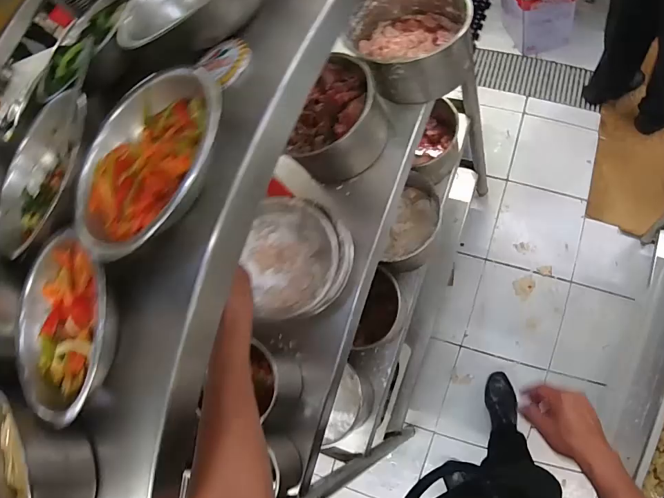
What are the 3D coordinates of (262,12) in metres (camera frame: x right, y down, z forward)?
(-0.079, -0.230, 0.367)

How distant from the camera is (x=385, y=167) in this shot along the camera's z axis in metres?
0.646

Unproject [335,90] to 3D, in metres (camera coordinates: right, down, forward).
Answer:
(-0.002, -0.232, 0.593)

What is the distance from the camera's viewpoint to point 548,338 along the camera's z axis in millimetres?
1240

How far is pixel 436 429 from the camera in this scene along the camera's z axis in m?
1.292

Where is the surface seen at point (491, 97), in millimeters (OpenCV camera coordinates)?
(616, -629, 1556)

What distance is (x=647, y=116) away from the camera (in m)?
1.147

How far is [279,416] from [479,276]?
98.4 cm

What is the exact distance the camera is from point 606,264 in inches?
47.77

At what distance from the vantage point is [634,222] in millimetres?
1201

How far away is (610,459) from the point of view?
35.7cm

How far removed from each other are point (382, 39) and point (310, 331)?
0.485 m

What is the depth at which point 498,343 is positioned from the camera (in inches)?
51.19

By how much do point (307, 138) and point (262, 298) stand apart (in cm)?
23.2

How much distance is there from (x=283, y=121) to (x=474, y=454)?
1.228 m

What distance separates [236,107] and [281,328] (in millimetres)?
375

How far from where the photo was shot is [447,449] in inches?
49.45
